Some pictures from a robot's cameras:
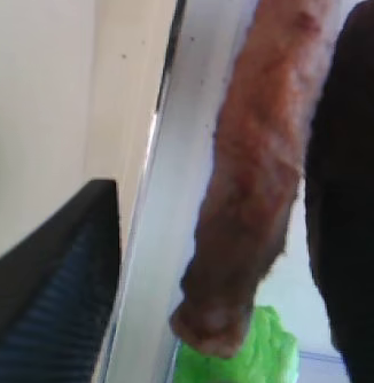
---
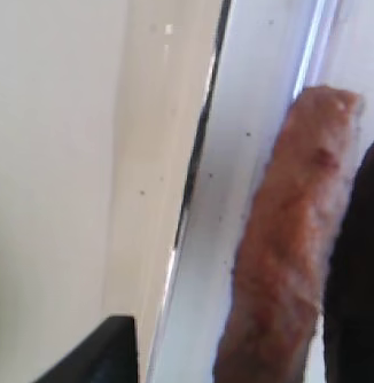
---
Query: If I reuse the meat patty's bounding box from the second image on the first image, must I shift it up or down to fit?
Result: Up
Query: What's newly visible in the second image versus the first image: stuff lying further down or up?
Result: Up
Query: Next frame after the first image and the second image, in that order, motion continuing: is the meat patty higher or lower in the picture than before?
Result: Lower
